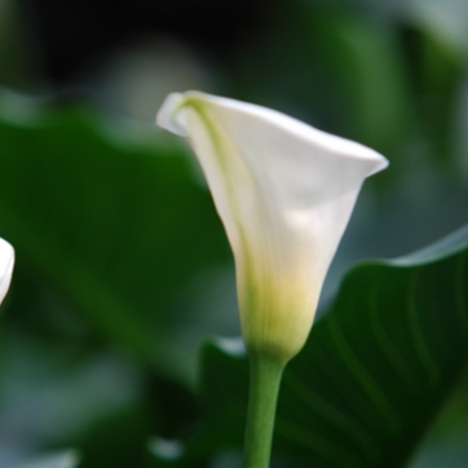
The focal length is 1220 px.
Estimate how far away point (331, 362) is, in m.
0.76
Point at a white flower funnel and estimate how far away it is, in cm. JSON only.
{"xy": [274, 206], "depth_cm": 52.9}
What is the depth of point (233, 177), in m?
0.53
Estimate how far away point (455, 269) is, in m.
0.69
